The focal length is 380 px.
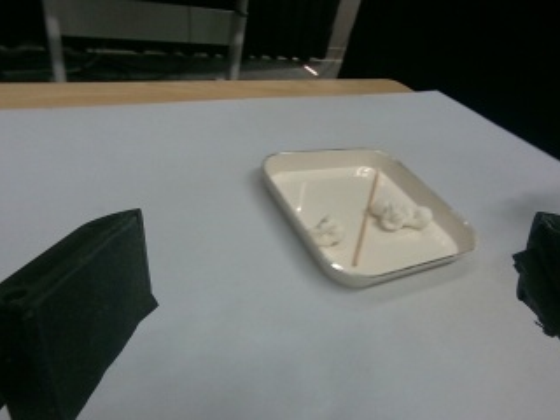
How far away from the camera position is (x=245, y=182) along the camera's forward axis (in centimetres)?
32.4

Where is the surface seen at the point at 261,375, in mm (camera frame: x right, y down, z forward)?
(-9, 86, 196)

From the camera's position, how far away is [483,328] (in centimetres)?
25.4

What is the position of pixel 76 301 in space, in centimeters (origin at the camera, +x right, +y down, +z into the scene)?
(-3.3, 1.5, 6.3)

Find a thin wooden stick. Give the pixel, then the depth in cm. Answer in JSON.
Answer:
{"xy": [366, 217], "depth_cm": 32.0}

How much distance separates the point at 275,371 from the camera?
0.200m

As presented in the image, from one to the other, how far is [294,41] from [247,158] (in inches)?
83.34

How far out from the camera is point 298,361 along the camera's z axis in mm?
207

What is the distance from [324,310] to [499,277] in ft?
0.536

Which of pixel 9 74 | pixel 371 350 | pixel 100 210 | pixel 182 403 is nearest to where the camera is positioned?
pixel 182 403

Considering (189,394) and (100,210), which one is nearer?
(189,394)

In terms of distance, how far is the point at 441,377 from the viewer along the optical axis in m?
0.217

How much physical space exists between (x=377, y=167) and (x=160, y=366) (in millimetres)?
280

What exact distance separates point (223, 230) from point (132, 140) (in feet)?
0.434

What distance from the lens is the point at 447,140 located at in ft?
1.643

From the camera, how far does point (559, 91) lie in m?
0.795

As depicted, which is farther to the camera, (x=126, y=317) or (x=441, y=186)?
(x=441, y=186)

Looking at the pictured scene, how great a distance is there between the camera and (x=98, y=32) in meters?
1.513
